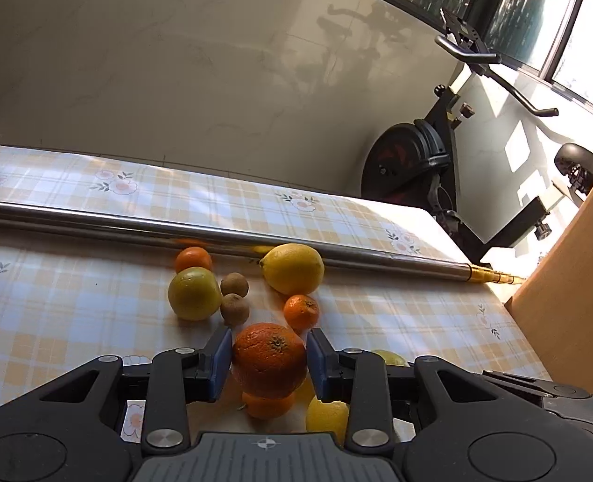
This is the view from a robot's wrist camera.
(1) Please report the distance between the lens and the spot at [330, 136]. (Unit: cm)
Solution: About 170.5 cm
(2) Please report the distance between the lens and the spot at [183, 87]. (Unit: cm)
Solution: About 142.1 cm
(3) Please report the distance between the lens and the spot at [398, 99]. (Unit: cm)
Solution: About 161.3 cm
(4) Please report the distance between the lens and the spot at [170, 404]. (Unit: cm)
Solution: About 6.9 cm
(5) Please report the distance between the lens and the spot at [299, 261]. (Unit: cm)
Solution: About 35.6 cm
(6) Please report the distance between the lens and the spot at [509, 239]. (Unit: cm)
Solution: About 90.1 cm
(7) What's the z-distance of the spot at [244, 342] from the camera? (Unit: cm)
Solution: About 13.2 cm
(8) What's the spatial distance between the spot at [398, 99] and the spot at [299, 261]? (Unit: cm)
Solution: About 154.4 cm
